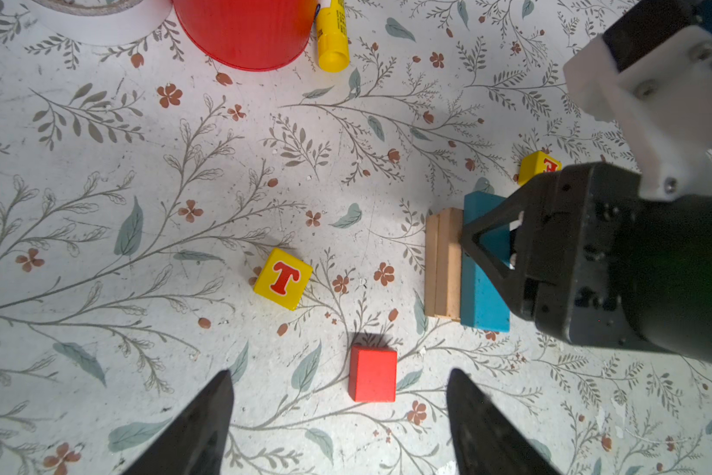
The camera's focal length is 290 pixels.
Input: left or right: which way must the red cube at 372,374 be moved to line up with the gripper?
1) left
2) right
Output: 1) left
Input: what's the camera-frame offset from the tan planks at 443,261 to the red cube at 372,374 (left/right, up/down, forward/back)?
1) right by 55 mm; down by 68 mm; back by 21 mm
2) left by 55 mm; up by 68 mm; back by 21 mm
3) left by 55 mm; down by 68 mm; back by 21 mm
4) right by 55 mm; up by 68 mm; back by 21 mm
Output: 3) left by 55 mm; down by 68 mm; back by 21 mm
